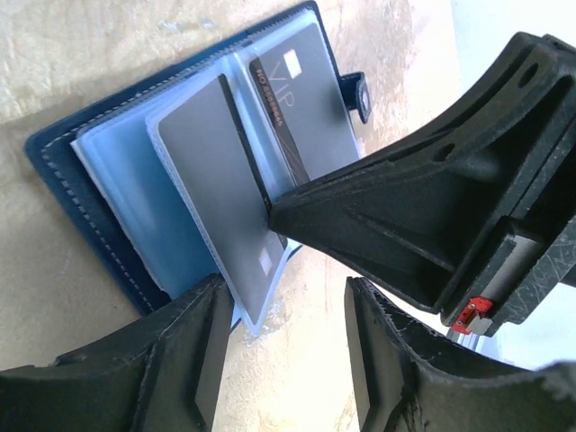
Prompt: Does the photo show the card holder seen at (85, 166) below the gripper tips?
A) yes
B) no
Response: B

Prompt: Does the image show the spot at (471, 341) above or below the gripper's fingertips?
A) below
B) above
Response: A

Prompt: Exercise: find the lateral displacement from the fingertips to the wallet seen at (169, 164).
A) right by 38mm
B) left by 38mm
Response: B

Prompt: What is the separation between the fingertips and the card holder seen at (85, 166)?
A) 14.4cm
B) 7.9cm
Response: B

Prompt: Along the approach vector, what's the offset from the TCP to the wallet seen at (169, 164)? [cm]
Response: 1.7cm

